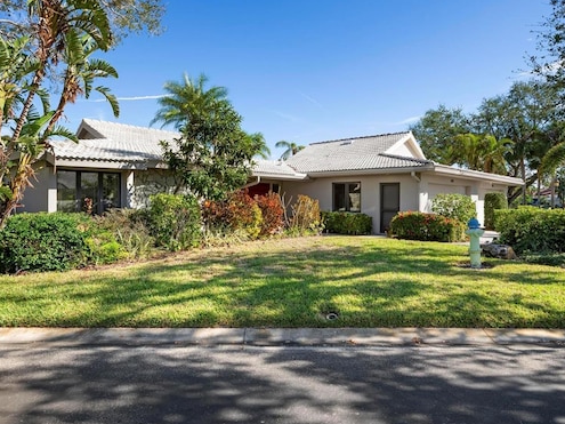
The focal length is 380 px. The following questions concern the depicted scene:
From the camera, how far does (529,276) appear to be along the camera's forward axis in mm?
7867

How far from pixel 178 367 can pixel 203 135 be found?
975cm

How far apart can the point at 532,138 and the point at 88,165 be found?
33.6 metres

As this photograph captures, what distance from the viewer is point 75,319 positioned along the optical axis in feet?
16.5

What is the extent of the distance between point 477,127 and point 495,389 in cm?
3688

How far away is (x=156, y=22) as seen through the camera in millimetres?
11388

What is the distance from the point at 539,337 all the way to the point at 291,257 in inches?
231

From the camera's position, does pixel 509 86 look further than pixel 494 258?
Yes

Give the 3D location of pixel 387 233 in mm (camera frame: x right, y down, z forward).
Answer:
(4368, 892, 16032)

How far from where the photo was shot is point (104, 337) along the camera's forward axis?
15.3ft

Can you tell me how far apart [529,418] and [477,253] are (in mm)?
6093

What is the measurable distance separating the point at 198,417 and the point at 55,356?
2.19 m

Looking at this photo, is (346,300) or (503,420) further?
(346,300)

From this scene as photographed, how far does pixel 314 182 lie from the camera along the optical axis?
63.1 feet

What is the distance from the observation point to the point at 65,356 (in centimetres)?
418

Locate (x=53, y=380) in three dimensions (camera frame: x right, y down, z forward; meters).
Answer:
(-2.22, 1.62, 3.59)

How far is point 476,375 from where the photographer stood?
13.0 feet

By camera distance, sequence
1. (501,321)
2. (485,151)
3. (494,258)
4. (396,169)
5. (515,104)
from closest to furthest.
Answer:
1. (501,321)
2. (494,258)
3. (396,169)
4. (485,151)
5. (515,104)

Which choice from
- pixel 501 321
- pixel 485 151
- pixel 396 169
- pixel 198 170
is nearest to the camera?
pixel 501 321

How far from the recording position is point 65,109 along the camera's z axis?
878 cm

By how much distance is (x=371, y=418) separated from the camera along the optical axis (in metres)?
3.10

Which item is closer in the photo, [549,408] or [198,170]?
[549,408]

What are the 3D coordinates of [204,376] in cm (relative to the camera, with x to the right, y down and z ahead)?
(-77, 163, 376)
